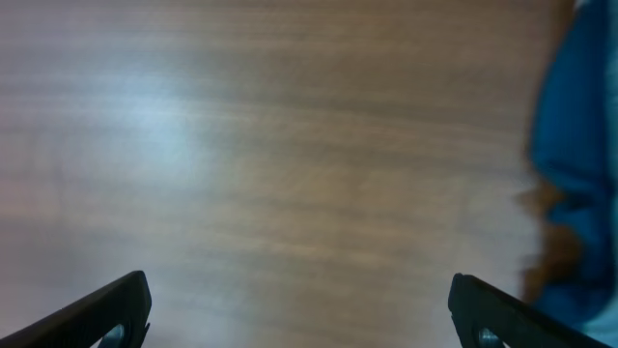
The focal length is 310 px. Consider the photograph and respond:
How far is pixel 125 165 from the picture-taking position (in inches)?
13.59

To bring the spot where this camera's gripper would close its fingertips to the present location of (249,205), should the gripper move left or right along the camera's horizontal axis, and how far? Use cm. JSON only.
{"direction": "left", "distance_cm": 5.9}

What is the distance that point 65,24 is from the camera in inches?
13.47

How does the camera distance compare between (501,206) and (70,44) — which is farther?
(70,44)

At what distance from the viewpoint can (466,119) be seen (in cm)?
29.1

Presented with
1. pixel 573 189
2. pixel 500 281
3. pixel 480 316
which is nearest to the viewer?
pixel 480 316

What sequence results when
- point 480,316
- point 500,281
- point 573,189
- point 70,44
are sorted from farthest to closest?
point 70,44
point 500,281
point 573,189
point 480,316

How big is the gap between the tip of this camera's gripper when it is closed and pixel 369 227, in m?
0.227

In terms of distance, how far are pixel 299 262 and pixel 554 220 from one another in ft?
0.785

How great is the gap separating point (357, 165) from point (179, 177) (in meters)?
0.190

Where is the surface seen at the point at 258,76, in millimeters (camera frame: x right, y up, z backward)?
(-48, 97, -315)

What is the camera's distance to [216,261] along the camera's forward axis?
33.8 cm

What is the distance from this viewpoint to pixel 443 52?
28.9 centimetres

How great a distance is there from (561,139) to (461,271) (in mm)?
147

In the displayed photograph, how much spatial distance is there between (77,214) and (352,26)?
1.203ft

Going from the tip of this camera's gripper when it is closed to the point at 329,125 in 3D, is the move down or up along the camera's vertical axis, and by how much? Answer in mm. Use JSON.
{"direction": "up", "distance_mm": 82}

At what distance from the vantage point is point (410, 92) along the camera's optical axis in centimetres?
29.6

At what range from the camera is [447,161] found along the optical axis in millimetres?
296

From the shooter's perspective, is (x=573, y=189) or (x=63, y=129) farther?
(x=63, y=129)

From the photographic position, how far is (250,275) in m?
0.334

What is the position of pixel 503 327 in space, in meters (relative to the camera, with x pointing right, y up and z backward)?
(0.046, -0.036, -0.072)

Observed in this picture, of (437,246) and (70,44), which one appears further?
(70,44)

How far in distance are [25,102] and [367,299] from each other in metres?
0.441

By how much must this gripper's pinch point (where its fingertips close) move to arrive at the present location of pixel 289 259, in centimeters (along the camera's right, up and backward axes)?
(-1.7, -5.5, -23.1)

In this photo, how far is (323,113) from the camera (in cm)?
30.9

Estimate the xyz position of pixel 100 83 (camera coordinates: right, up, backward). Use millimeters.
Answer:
(-226, 99, -341)

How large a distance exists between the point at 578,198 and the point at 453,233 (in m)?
0.103
